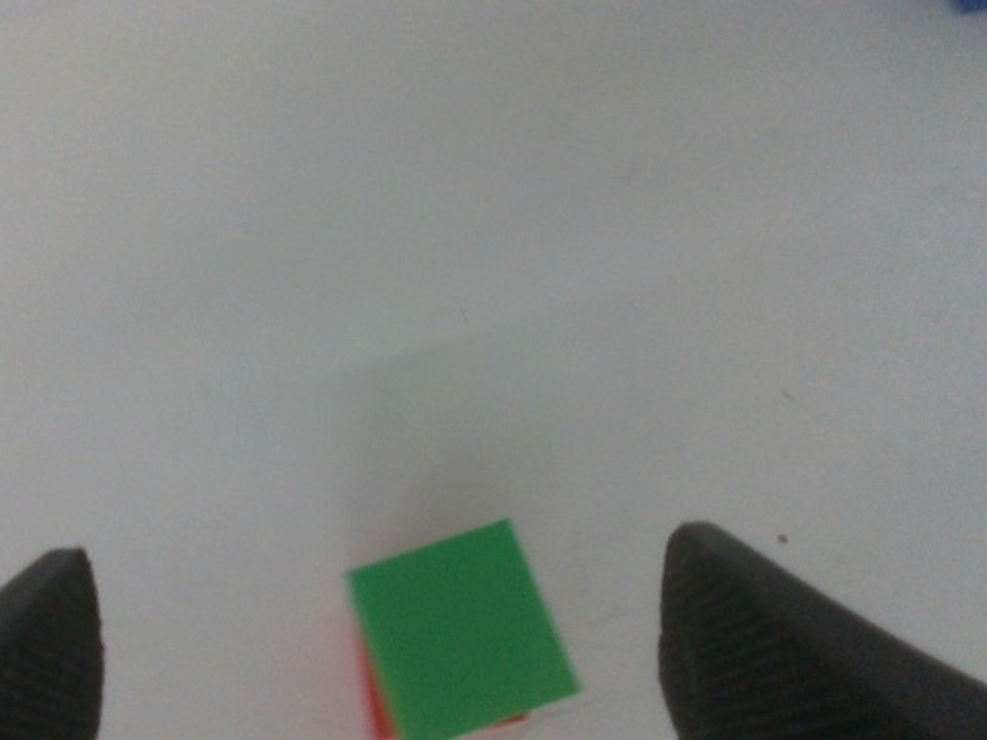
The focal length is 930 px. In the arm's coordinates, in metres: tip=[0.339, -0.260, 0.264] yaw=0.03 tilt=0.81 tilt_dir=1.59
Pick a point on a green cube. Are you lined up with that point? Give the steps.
Green cube: at (463, 630)
Spot straight below the gripper: (390, 695)
Error right in the image ≈ 0.018 m
Error up in the image ≈ 0.014 m
Image right, in the arm's axes = (cos(yaw), sin(yaw)) = (cos(0.03), sin(0.03)) = (1.000, 0.030)
Image up, in the arm's axes = (-sin(yaw), cos(yaw)) = (-0.030, 1.000)
Move = error right × image right + error up × image up = 0.018 × (1.000, 0.030) + 0.014 × (-0.030, 1.000) = (0.018, 0.015) m
New position = tip + move = (0.339, -0.260) + (0.018, 0.015) = (0.357, -0.245) m
Length of the move = √(0.018² + 0.015²) = 0.023 m
Lined up (within 0.02 m)? 0.023 ≥ 0.02, so no
